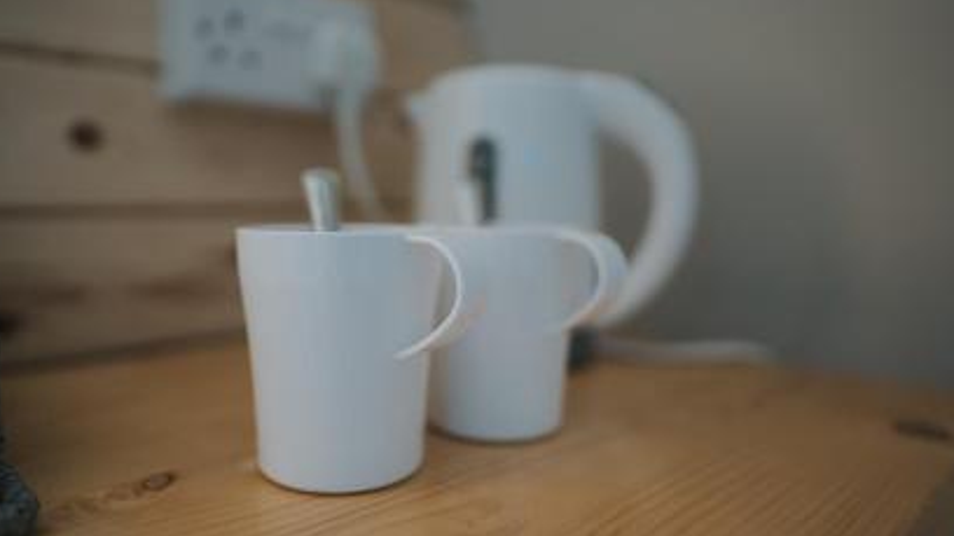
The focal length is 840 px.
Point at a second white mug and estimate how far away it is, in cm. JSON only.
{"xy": [520, 326], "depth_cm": 37.4}
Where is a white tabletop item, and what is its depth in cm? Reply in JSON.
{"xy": [347, 347], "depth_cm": 31.2}
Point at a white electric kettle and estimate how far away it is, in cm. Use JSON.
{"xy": [555, 157], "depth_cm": 50.8}
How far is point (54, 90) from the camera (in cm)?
49.8
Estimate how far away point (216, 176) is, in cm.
57.3
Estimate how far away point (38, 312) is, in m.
0.498
